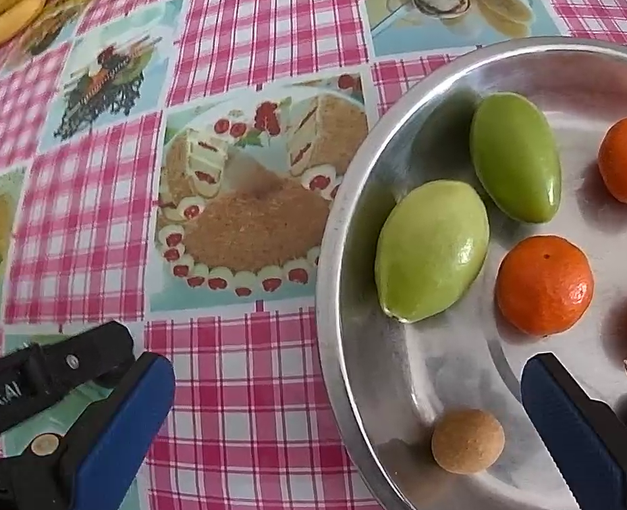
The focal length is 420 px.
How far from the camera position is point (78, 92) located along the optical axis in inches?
10.27

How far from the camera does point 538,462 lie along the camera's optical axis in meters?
0.129

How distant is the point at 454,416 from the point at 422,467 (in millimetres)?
22

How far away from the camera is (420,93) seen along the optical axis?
0.153 m

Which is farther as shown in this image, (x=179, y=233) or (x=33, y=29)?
(x=33, y=29)

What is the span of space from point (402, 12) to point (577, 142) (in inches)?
5.00

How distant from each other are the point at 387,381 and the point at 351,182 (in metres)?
0.073

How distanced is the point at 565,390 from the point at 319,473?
10.4cm

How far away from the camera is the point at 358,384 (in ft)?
0.426

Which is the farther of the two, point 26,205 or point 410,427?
point 26,205

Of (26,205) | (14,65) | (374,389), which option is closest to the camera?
(374,389)

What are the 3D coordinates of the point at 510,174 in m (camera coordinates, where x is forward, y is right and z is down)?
(0.140, 0.073, -0.030)

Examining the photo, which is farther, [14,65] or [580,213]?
[14,65]

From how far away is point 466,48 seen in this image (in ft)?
0.632

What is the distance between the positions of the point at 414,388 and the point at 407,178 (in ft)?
0.271

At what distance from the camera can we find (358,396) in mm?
128

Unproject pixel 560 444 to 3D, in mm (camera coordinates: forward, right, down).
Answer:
(77, 57, 46)

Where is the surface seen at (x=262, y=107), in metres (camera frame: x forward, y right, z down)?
(0.208, -0.028, -0.077)

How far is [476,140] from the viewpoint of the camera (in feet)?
0.492

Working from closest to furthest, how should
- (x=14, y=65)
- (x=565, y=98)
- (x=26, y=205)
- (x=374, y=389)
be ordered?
(x=374, y=389), (x=565, y=98), (x=26, y=205), (x=14, y=65)

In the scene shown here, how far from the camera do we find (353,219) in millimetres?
146

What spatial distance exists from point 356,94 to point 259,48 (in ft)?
0.248

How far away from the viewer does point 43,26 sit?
326mm
